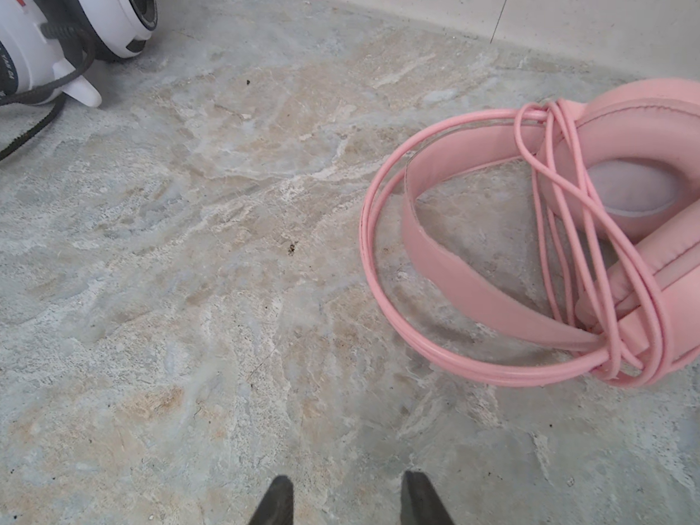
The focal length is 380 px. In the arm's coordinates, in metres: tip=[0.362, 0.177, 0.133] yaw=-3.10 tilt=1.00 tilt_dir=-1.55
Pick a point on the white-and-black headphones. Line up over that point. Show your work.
White-and-black headphones: pixel (6, 18)
Spot straight below the gripper: (335, 507)
Offset right in the image: about -0.217 m
Offset up in the image: about 0.261 m
Image right, in the arm's axes = (cos(yaw), sin(yaw)) = (cos(-3.10), sin(-3.10)) = (-0.999, -0.042)
Image up, in the arm's axes = (-sin(yaw), cos(yaw)) = (0.042, -0.999)
Move = offset right * image right + offset up * image up = -0.217 * (-0.999, -0.042) + 0.261 * (0.042, -0.999) = (0.228, -0.252) m
Target = tip + move = (0.362, 0.177) + (0.228, -0.252) = (0.590, -0.075) m
Distance to move = sqrt(0.228^2 + (-0.252)^2) = 0.340 m
Lined up to begin with (within 0.02 m)? 0.340 >= 0.02, so no
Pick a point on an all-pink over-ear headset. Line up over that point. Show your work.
All-pink over-ear headset: pixel (647, 153)
Spot straight below the gripper: (335, 507)
Offset right in the image: about 0.170 m
Offset up in the image: about 0.155 m
Image right, in the arm's axes = (cos(yaw), sin(yaw)) = (cos(-3.10), sin(-3.10)) = (-0.999, -0.042)
Image up, in the arm's axes = (-sin(yaw), cos(yaw)) = (0.042, -0.999)
Move = offset right * image right + offset up * image up = 0.170 * (-0.999, -0.042) + 0.155 * (0.042, -0.999) = (-0.163, -0.162) m
Target = tip + move = (0.362, 0.177) + (-0.163, -0.162) = (0.199, 0.015) m
Distance to move = sqrt((-0.163)^2 + (-0.162)^2) = 0.230 m
Lined up to begin with (within 0.02 m)? 0.230 >= 0.02, so no
